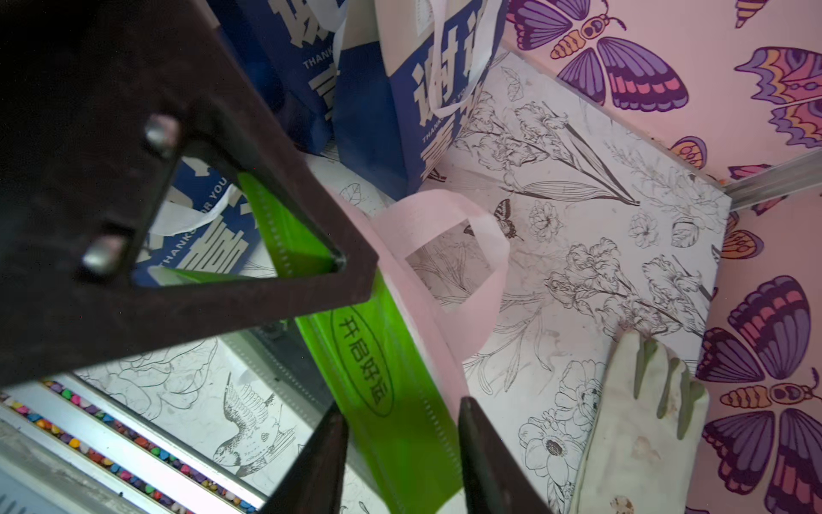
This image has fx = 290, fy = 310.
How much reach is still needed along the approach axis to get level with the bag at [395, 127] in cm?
23.2 centimetres.
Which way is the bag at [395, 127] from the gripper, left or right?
Left.
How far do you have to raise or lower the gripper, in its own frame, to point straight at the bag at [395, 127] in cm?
Up 6.4 centimetres.
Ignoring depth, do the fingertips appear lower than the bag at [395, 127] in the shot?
Yes.
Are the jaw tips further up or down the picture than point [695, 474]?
Up.
